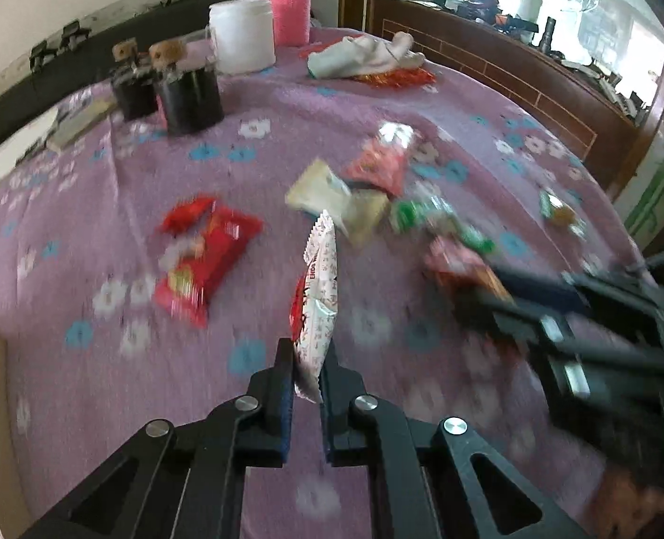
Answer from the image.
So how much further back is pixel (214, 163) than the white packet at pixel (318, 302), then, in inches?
Just about 3.6 inches.
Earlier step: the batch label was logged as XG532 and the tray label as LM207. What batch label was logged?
The batch label logged was XG532.
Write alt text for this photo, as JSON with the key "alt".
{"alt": "A black gripper holds a small wrapped item above a table with a floral cloth and other colourful wrapped items."}
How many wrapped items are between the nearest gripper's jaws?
Just one
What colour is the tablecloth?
The tablecloth is purple with white and blue flowers.
